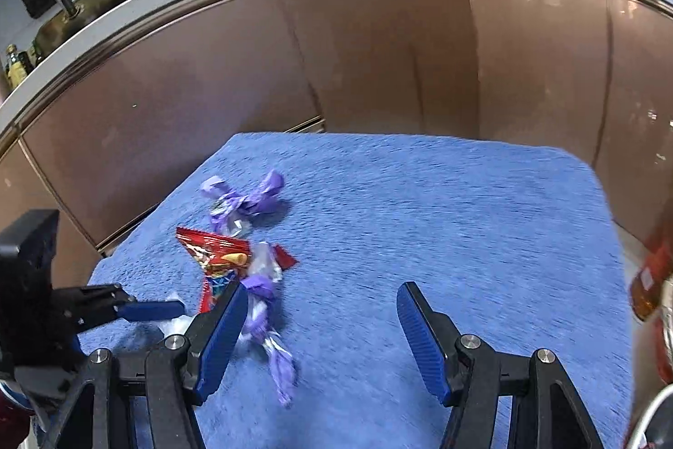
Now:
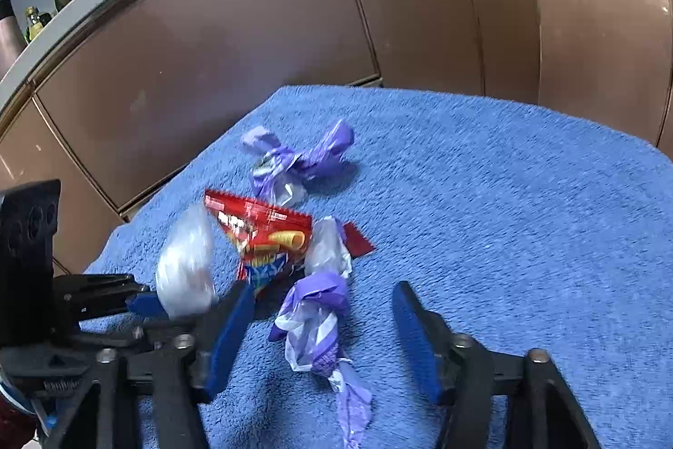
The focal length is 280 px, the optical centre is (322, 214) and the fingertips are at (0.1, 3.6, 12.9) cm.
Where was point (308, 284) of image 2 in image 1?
[246, 284]
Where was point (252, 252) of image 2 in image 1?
[211, 269]
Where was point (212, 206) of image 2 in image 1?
[182, 238]
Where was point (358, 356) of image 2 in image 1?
[285, 335]
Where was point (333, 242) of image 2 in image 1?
[265, 258]
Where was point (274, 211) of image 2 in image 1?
[224, 240]
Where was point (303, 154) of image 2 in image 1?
[247, 197]
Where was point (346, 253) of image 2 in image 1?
[277, 266]
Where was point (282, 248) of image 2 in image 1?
[231, 265]
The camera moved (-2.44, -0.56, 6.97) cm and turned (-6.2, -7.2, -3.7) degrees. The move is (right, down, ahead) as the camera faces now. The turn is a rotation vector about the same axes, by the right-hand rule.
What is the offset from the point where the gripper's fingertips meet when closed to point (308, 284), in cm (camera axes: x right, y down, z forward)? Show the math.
In image 1: (246, 284)
Lens distortion: too large to triangulate
Depth by eye ≈ 11.6 cm
Right of the camera = (x - centre x) × depth / focal length = (308 - 322) × 11.6 / 280 = -0.6 cm
Down from the camera = (y - centre y) × depth / focal length = (284 - 214) × 11.6 / 280 = 2.9 cm
From the fingertips = (right, down, depth) - fingertips = (-0.6, 2.9, 11.6) - (0.1, 3.6, 12.9) = (-0.7, -0.7, -1.3) cm
Between the fingers? maybe
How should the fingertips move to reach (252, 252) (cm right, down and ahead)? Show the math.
In image 1: (211, 269)
Lens distortion: too large to triangulate
Depth by eye ≈ 13.9 cm
Right of the camera ≈ -3.6 cm
Down from the camera ≈ 2.0 cm
From the fingertips = (right, down, depth) - fingertips = (-3.6, 2.0, 13.9) - (0.1, 3.6, 12.9) = (-3.7, -1.6, 1.0) cm
Between the fingers? maybe
